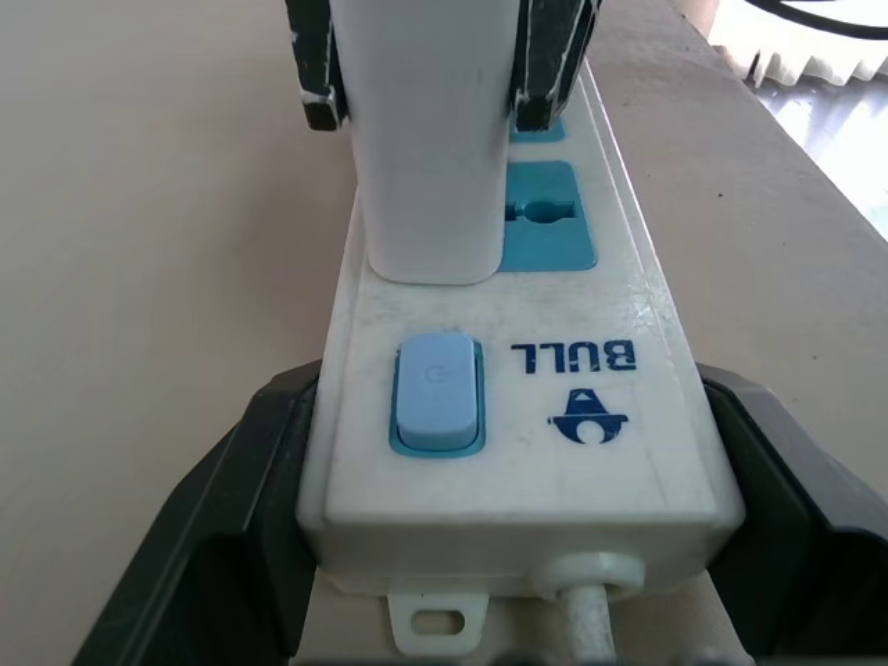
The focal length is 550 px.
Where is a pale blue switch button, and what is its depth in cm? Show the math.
Position in the image: (437, 397)
Edge pixels: (397, 391), (476, 391)
Apparent size = 476 - 397 = 79 px
True size ~ 1.1 cm
Distance from the camera = focal length * true size / apparent size = 550 * 1.1 / 79 = 7.7 cm
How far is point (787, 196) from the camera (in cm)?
16.7
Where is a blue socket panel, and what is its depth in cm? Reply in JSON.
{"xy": [550, 218], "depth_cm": 10.9}
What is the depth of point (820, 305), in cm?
13.6
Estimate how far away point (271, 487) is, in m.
0.064
